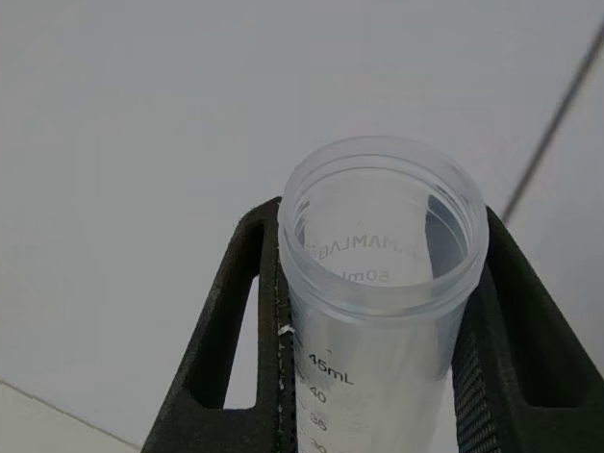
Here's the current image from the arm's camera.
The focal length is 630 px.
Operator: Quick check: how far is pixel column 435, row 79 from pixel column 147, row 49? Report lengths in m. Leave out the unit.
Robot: 0.132
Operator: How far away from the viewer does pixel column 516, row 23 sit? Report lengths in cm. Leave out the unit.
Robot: 22.9
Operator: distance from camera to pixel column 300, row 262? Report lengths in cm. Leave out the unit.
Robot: 13.4
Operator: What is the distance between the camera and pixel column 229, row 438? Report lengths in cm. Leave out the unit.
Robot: 10.5
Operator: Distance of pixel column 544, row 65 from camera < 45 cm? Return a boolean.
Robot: True
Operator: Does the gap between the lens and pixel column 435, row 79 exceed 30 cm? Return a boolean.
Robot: False
